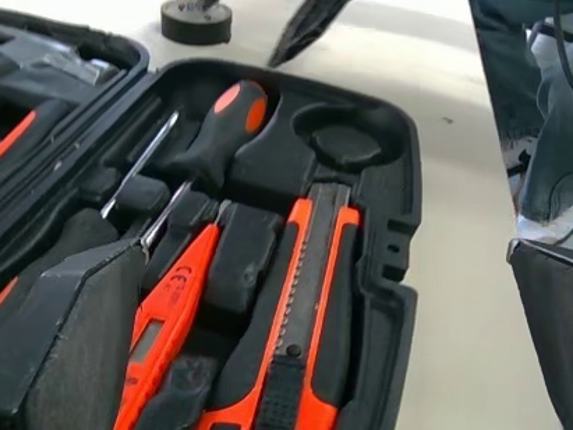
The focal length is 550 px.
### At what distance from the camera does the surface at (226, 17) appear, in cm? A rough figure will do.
The picture puts the surface at (226, 17) at a depth of 38 cm.

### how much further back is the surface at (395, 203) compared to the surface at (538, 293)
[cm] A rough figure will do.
Along the depth axis, the surface at (395, 203) lies beyond the surface at (538, 293) by 14 cm.

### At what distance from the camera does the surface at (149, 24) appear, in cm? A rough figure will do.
Seen from the camera, the surface at (149, 24) lies at a depth of 39 cm.

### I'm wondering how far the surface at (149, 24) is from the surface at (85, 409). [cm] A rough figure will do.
The actual distance between the surface at (85, 409) and the surface at (149, 24) is close to 36 cm.

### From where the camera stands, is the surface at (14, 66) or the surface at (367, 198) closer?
Looking at the surface at (14, 66) and the surface at (367, 198), the camera sits closer to the surface at (367, 198).

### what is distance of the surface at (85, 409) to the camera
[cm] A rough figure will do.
In this image, the depth of the surface at (85, 409) is roughly 7 cm.

